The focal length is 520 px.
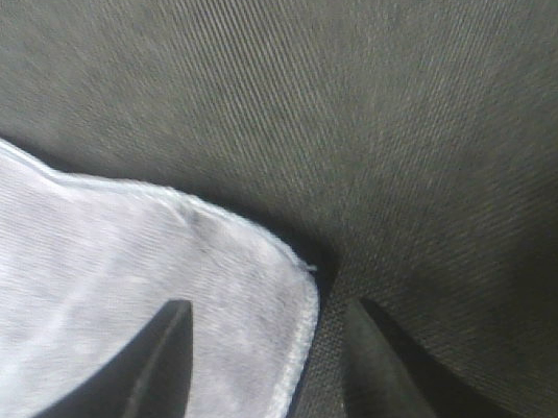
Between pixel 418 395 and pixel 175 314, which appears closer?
pixel 418 395

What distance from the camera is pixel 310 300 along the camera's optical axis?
0.164 m

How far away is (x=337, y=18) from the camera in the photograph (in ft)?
0.532

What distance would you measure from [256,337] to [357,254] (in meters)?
0.042

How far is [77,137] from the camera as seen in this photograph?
182 mm

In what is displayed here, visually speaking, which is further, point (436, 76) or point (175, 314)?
point (436, 76)

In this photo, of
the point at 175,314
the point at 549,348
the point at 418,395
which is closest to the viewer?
the point at 418,395

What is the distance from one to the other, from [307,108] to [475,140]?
51 millimetres

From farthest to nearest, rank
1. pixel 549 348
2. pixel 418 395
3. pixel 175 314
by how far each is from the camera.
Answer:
1. pixel 549 348
2. pixel 175 314
3. pixel 418 395

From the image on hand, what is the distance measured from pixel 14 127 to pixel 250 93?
0.292ft

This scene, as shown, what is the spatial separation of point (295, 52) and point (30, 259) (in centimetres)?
11.8

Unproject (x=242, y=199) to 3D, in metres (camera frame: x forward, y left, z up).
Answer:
(0.170, 0.012, 0.003)

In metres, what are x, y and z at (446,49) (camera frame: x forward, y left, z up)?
(0.155, -0.049, 0.047)

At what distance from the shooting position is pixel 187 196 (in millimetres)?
173

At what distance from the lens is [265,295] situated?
167mm

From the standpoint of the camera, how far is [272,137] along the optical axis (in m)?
0.168

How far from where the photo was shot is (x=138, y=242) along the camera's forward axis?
17.8cm

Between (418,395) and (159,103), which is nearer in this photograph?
(418,395)

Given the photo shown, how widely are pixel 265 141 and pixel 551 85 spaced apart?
8.4cm

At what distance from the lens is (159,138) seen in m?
0.176

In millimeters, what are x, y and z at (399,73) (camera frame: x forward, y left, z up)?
(159, -37, 41)

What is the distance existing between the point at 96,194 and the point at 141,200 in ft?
0.056

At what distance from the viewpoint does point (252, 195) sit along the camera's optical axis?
0.169m
